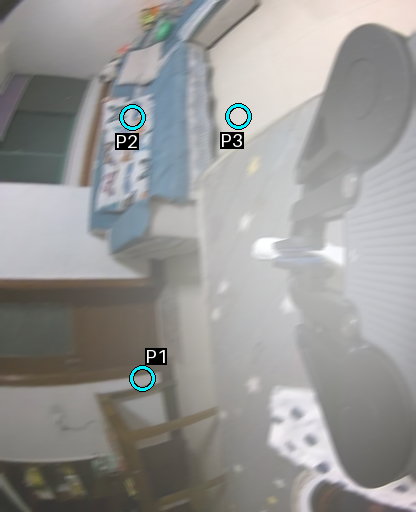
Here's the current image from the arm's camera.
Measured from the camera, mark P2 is 5.6 feet away.
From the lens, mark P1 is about 5.9 feet away.
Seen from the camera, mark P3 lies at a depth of 4.4 feet.
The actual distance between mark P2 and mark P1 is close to 7.5 feet.
